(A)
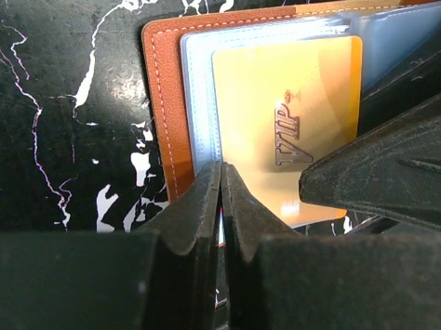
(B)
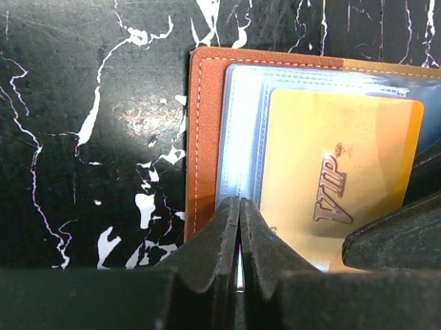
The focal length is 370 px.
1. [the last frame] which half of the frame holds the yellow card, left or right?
right
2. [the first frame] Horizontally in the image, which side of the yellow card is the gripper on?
left
